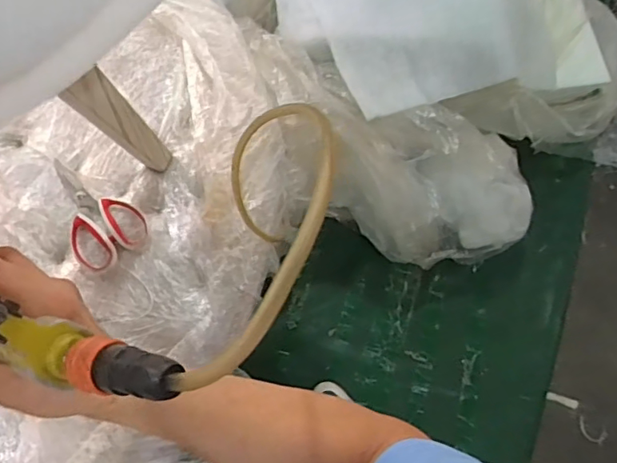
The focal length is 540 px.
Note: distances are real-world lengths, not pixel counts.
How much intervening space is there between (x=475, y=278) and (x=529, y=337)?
20.1 cm

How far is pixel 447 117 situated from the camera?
1.245 meters

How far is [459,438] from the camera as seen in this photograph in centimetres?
131.0

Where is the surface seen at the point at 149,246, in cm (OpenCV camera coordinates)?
(-20.9, 2.0, 71.0)

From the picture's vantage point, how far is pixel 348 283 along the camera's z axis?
1493 millimetres

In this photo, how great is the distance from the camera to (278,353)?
143.3cm

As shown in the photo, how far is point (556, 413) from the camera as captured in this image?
1313 mm

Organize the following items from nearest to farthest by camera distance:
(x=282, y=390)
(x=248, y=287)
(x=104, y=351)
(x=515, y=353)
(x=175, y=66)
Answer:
(x=104, y=351) < (x=282, y=390) < (x=248, y=287) < (x=175, y=66) < (x=515, y=353)

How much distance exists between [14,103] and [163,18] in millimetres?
500

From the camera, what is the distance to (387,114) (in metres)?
1.221

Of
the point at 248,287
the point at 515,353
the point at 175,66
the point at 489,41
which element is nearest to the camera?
the point at 248,287

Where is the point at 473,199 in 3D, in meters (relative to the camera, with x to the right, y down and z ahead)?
(0.418, -0.081, 1.364)

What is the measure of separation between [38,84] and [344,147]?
927 mm

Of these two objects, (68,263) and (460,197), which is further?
(460,197)

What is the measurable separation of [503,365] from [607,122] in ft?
2.478

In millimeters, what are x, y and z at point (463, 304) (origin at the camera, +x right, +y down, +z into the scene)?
(411, 193, 1433)

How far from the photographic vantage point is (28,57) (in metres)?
0.367

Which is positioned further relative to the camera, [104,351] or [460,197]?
[460,197]

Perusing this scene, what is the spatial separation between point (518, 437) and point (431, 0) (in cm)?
106.1

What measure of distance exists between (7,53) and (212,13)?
0.573 m

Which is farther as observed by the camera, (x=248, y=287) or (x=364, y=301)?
(x=364, y=301)

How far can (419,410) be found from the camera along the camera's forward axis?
1339 millimetres

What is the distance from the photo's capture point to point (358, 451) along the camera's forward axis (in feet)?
1.330
